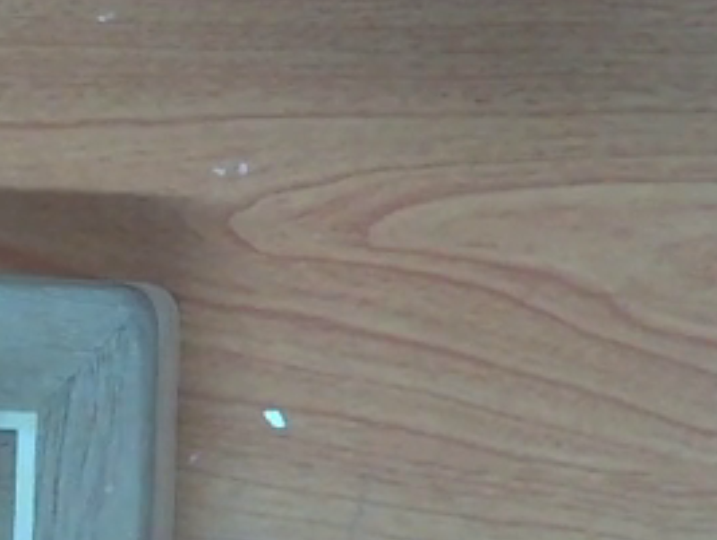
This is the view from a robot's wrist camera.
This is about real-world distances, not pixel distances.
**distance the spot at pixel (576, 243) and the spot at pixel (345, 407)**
Roughly 0.052 meters.

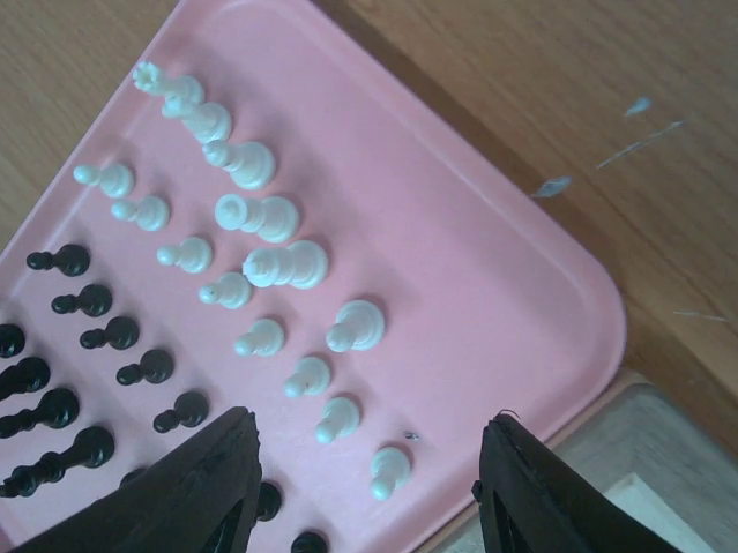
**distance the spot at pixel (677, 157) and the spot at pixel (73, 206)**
Roughly 0.255 meters.

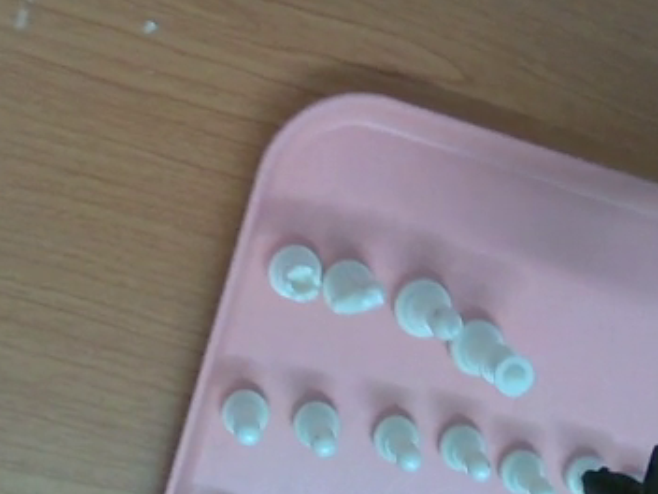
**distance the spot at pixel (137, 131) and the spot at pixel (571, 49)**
Roughly 0.151 meters.

